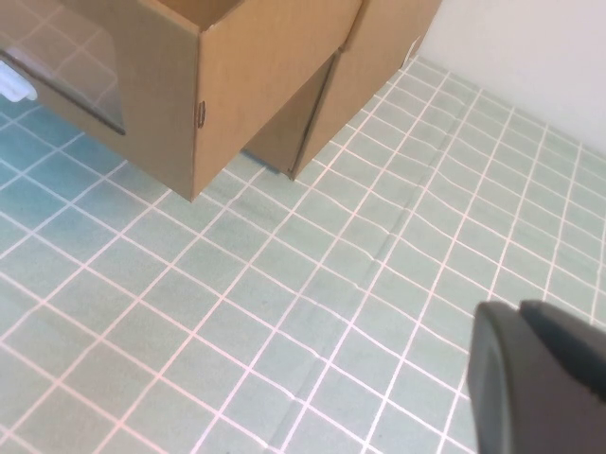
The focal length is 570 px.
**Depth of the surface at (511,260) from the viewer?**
Approx. 56.3 centimeters.

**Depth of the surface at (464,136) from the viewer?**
Approx. 68.2 centimeters.

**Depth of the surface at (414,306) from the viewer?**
Approx. 48.9 centimeters.

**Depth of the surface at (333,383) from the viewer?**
Approx. 41.9 centimeters.

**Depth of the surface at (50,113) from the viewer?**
Approx. 51.5 centimeters.

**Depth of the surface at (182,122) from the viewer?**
Approx. 27.8 centimeters.

